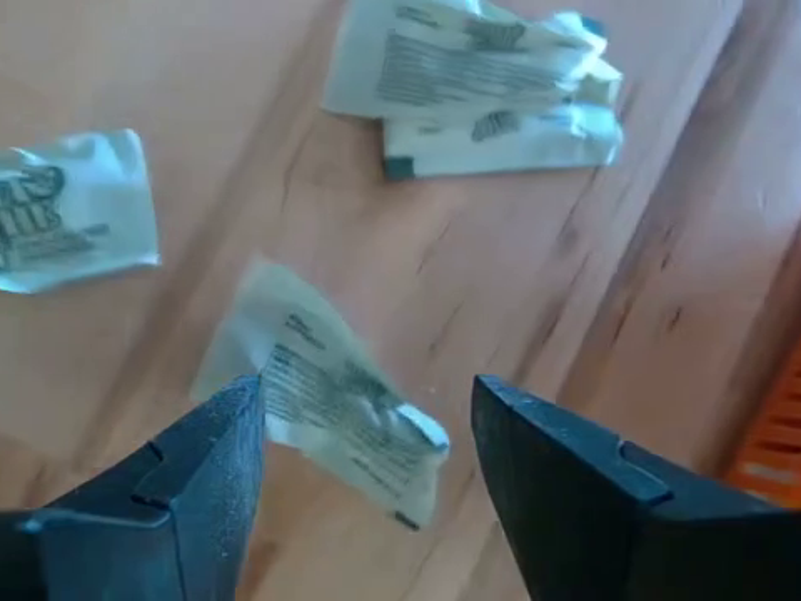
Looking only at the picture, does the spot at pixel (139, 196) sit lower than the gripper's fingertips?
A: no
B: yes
A
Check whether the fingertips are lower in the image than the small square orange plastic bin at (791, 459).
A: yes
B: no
B
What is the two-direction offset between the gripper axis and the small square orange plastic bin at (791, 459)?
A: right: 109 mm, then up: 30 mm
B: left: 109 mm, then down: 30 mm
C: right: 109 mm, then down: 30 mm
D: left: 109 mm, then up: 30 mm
C
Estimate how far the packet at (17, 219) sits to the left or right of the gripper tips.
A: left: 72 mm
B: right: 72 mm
A
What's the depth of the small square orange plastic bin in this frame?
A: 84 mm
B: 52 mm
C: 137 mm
C
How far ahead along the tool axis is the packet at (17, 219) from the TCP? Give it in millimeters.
12 mm
